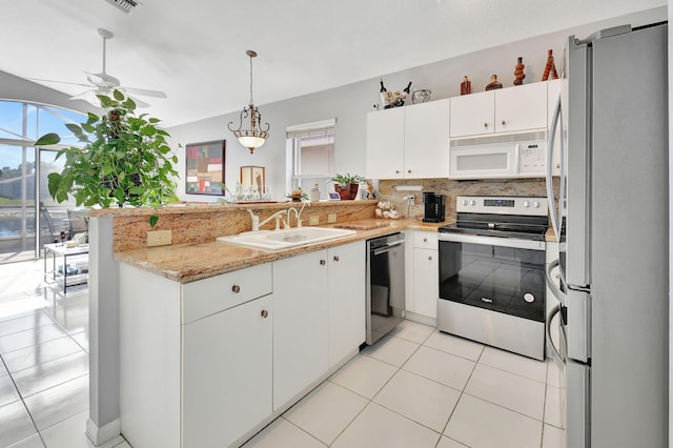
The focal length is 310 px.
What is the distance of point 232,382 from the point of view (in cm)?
138

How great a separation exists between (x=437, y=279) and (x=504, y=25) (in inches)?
90.5

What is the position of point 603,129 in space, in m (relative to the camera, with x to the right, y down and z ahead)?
(0.87, -0.31, 1.02)

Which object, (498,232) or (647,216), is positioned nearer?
(647,216)

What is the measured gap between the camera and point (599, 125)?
102 cm

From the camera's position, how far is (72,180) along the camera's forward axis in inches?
55.7

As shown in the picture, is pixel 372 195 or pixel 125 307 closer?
pixel 125 307

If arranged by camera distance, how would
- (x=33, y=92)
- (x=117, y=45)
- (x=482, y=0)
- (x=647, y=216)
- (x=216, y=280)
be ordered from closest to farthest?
(x=647, y=216) < (x=216, y=280) < (x=482, y=0) < (x=117, y=45) < (x=33, y=92)

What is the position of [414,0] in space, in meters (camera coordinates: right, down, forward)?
(0.62, -1.76, 2.45)

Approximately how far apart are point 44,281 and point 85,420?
359cm

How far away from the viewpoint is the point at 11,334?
2.63m

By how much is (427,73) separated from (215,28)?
2269 millimetres

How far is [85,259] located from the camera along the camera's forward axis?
437 cm

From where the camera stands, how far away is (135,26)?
3219 mm

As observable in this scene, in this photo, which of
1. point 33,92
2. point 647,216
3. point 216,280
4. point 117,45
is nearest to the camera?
point 647,216

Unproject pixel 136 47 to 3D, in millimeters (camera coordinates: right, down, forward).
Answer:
(-2361, -2076, 3662)

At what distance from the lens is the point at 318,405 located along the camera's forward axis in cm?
180

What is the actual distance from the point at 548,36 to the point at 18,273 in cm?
727

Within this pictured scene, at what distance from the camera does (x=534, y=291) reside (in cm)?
227

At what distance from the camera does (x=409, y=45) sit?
310 centimetres

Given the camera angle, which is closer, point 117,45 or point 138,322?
point 138,322

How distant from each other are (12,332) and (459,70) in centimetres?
486

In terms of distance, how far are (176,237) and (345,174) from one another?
269 cm
